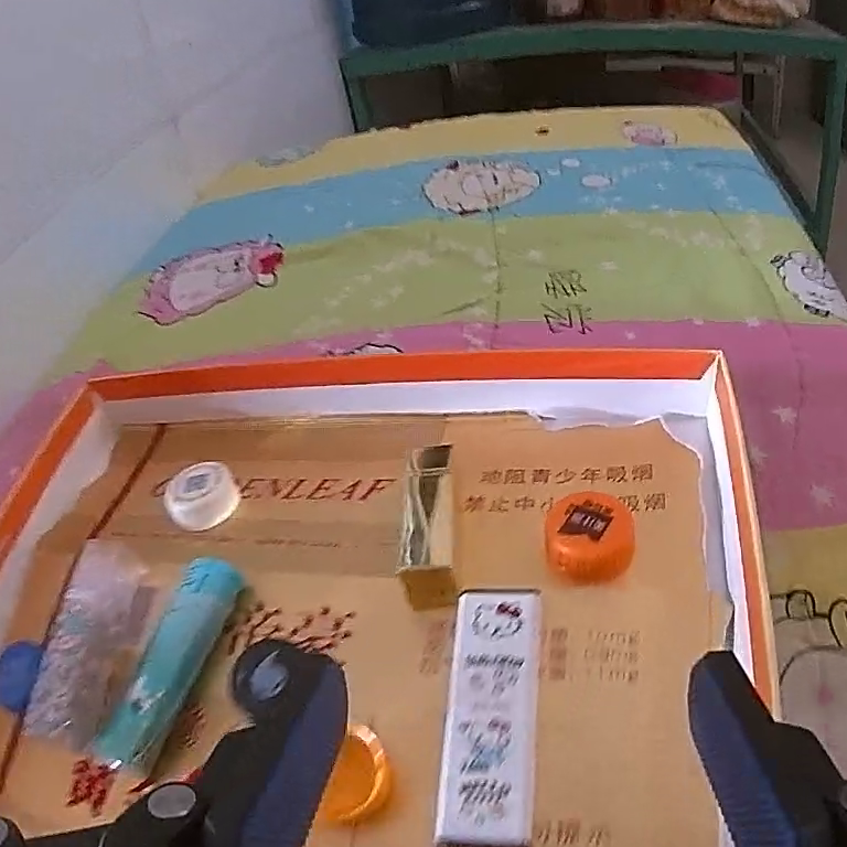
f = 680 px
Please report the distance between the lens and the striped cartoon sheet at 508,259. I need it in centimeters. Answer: ~37.5 centimeters.
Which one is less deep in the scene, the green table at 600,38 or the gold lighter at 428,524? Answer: The gold lighter.
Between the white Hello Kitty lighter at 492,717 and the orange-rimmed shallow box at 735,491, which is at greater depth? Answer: The orange-rimmed shallow box.
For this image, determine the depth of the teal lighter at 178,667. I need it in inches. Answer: ~7.7 inches.
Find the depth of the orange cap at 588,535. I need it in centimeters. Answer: ~21.6 centimeters.
